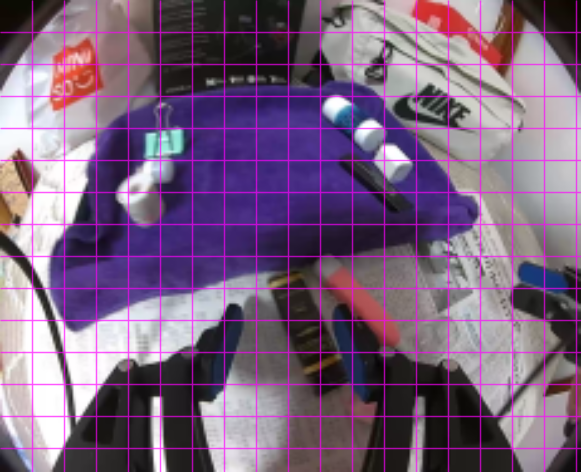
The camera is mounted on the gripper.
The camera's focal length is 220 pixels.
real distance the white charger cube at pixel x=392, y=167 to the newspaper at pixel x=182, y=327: 0.22 meters
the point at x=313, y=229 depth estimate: 0.12 meters
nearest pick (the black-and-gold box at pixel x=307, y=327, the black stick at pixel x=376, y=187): The black-and-gold box
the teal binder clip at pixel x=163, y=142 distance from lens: 0.17 meters
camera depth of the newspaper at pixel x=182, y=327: 0.12 meters
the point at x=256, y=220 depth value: 0.16 meters
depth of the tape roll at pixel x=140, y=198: 0.12 meters
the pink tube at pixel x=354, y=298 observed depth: 0.13 meters
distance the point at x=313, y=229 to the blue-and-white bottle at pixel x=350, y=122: 0.16 meters
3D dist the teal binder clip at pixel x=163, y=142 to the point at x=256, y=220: 0.13 meters
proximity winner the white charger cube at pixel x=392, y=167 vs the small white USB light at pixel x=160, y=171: The small white USB light
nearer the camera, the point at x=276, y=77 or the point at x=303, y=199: The point at x=303, y=199
